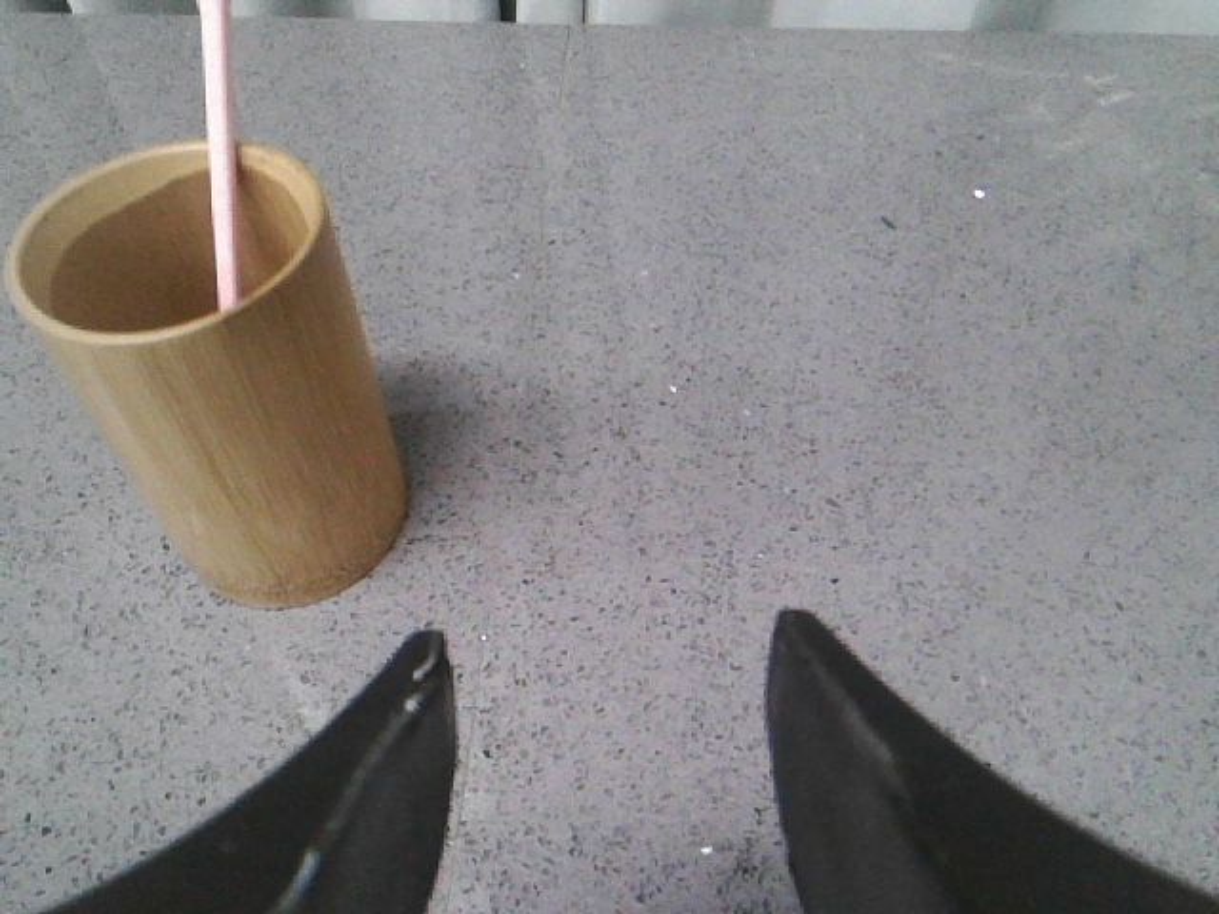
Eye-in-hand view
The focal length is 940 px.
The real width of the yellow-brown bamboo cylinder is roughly 7.6 cm.
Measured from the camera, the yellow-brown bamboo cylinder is 23.6 cm away.
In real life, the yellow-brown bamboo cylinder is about 14.6 cm long.
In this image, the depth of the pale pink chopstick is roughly 26.7 cm.
